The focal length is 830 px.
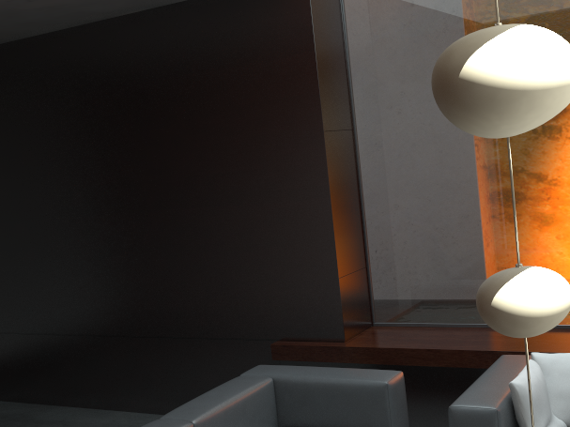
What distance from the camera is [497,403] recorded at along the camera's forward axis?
375 cm

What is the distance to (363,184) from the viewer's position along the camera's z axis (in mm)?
5795

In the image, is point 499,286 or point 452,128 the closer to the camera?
point 499,286

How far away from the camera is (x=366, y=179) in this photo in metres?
5.78

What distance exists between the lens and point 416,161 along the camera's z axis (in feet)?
18.3

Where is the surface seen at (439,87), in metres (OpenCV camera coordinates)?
(0.13, -0.10, 0.69)

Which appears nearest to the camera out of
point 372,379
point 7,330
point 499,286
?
point 499,286

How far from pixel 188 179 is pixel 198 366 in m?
1.37

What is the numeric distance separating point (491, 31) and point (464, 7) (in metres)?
4.88

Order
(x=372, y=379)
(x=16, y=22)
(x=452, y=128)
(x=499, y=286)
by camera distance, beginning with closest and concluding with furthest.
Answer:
(x=499, y=286), (x=372, y=379), (x=452, y=128), (x=16, y=22)

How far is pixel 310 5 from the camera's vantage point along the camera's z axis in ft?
17.4

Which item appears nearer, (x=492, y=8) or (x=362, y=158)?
(x=492, y=8)

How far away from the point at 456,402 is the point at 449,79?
3352mm

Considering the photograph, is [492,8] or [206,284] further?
[206,284]

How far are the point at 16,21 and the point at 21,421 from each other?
3078mm

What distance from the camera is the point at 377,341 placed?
542 centimetres

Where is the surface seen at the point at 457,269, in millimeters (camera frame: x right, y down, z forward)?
(1142, 373, 5535)

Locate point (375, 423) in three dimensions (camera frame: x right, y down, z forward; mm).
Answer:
(465, 1085, 4306)

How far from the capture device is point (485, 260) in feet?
17.8

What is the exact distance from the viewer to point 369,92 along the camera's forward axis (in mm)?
5697

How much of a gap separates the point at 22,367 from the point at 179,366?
1.68m

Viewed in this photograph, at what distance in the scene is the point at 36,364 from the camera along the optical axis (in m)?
6.92

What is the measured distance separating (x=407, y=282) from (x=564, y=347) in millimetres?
1236
